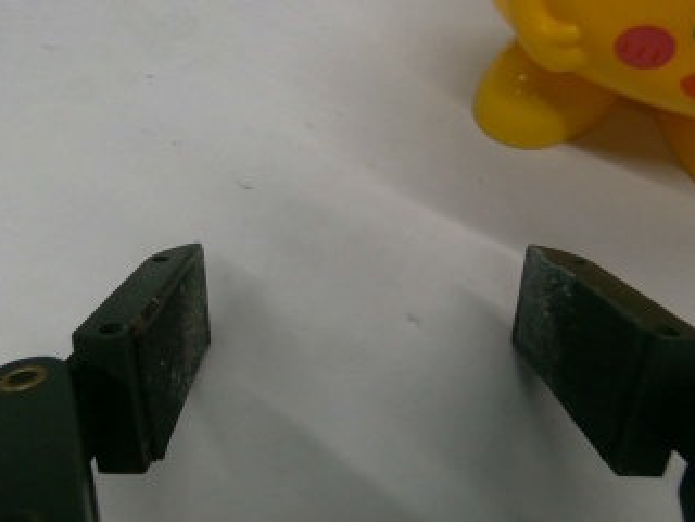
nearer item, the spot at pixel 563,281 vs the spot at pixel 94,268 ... The spot at pixel 563,281
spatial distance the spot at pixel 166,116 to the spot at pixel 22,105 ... 4.4 cm
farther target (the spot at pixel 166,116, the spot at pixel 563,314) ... The spot at pixel 166,116
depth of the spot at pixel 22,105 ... 13.4 cm
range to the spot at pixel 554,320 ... 8.3 cm
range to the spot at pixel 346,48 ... 15.1 cm
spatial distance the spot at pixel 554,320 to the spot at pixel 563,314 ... 0.3 cm
